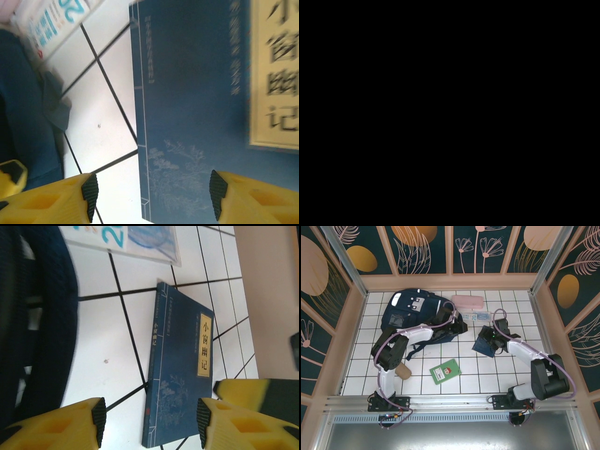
Q: Vertically, in the tool's frame, how far is it from the tool tip's line to the yellow label @ (274, 102)?
A: Up by 1.3 inches
Q: Is the yellow label @ (274, 102) leftwards compared to the claw? Reply YES or NO.
A: NO
Q: Is the navy backpack @ (23, 102) sitting left or right of the fingertips?
A: Left
Q: Find the depth of the yellow label @ (274, 102).
A: 4.0 inches
Q: How far to go forward till I'm level with the navy backpack @ (23, 102)?
A: 4.3 inches
